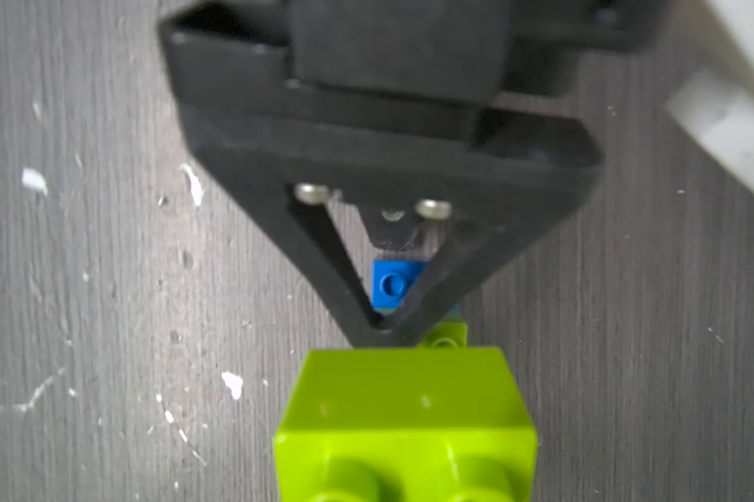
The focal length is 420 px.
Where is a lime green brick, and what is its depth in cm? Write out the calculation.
Location: (403, 479)
Edges: (278, 481), (533, 481)
Apparent size = 533 − 278 = 255 px
Actual size ≈ 3.6 cm
Distance from the camera = focal length × actual size / apparent size = 420 × 3.6 / 255 = 5.9 cm
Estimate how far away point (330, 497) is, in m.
0.05
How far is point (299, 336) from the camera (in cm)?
16.9
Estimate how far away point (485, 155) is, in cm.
6.2
